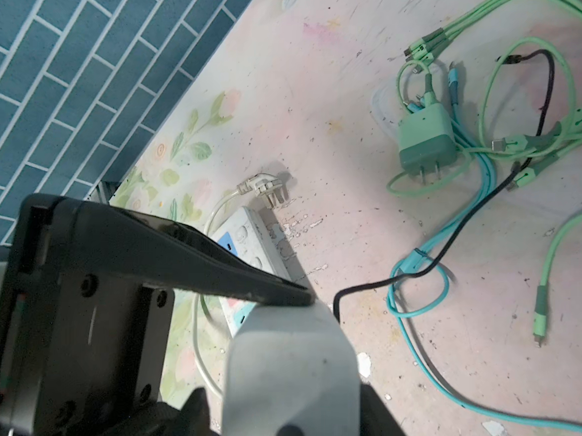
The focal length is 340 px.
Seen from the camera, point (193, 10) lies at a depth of 54.8 centimeters.
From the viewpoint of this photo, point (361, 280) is 32.1 centimeters away.
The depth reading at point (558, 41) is 28.1 centimeters.
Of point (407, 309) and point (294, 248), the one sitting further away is point (294, 248).
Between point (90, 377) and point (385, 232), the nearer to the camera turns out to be point (90, 377).
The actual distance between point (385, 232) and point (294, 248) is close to 10.0 centimeters.
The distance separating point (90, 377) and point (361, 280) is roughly 24.3 centimeters.
